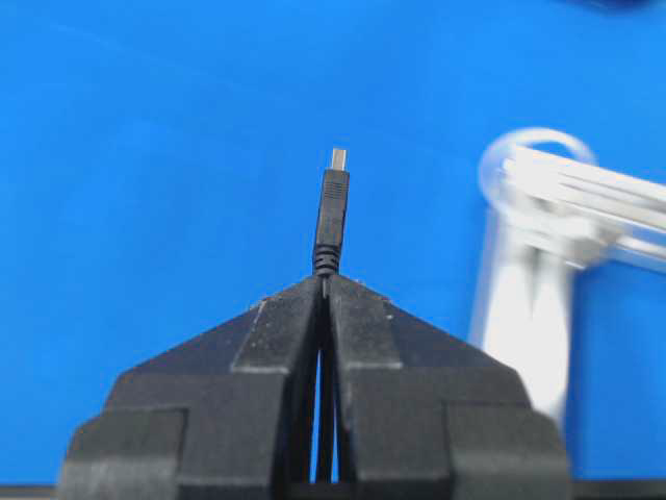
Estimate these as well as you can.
* **measured depth of pixel (x=399, y=71):** 0.387 m
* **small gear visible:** No
* **plug (x, y):** (x=334, y=206)
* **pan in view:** No
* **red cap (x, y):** Not in frame
